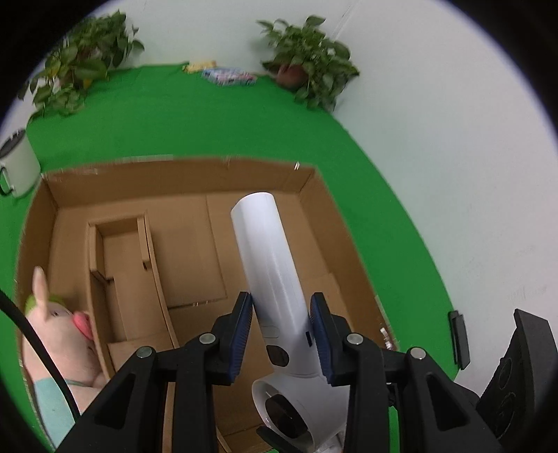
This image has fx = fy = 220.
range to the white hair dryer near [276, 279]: 109 mm.
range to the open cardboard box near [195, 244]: 275 mm.
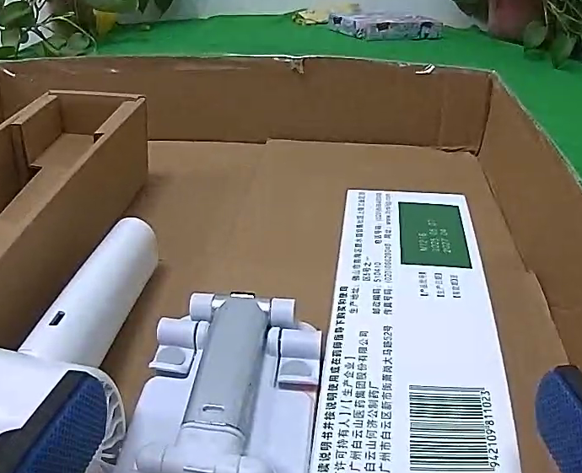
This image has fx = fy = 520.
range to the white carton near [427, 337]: 202 mm.
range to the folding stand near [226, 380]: 163 mm.
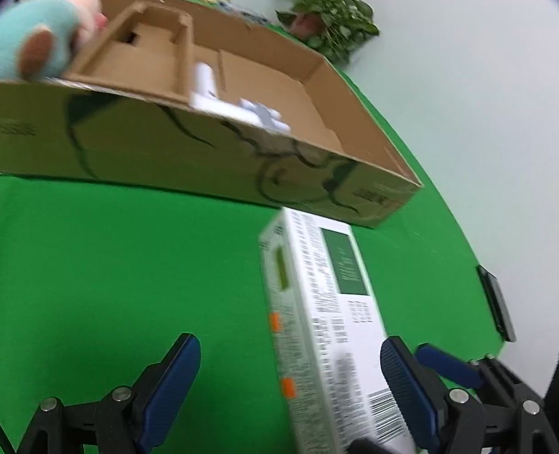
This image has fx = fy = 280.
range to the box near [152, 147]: 153 mm.
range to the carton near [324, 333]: 139 mm.
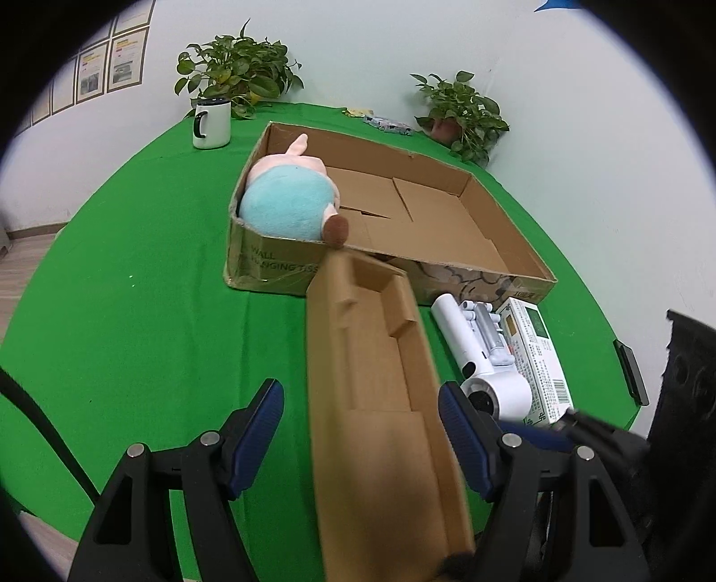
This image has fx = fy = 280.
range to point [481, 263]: 414 mm.
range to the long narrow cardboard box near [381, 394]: 201 mm.
